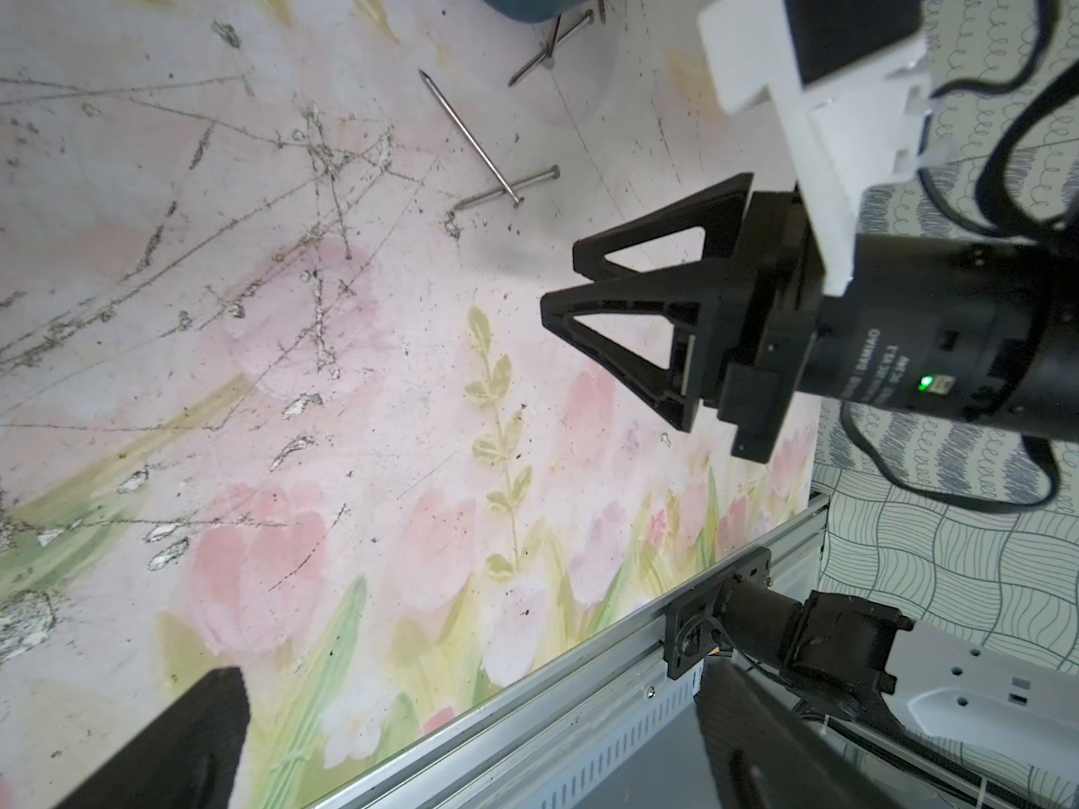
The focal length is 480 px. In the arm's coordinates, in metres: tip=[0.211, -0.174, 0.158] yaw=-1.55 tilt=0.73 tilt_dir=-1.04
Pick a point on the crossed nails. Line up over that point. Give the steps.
Crossed nails: at (486, 160)
Where the gripper would land: (266, 509)
Gap right in the picture ~ 0.113 m
Gap up in the picture ~ 0.153 m
Picture right, in the arm's axes = (cos(yaw), sin(yaw)) = (cos(-1.55), sin(-1.55)) = (0.021, -1.000)
Picture up, in the arm's axes = (-sin(yaw), cos(yaw)) = (1.000, 0.021)
Move = gap right * picture right + gap up * picture up = 0.113 * (0.021, -1.000) + 0.153 * (1.000, 0.021) = (0.155, -0.110) m
New position = tip + move = (0.211, -0.174) + (0.155, -0.110) = (0.366, -0.284) m
Length of the move = sqrt(0.155**2 + (-0.110)**2) = 0.190 m
Already lined up (within 0.02 m)? 0.190 >= 0.02, so no
